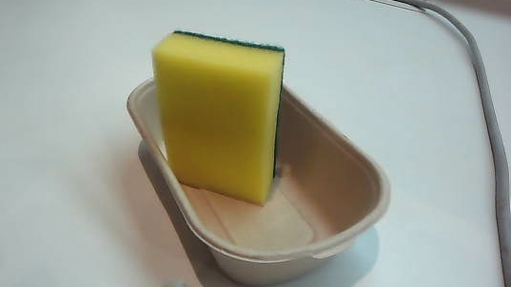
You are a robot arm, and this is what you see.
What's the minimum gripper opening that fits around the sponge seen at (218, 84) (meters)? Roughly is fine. 0.07 meters
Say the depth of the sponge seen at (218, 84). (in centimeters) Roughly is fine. 24 centimeters
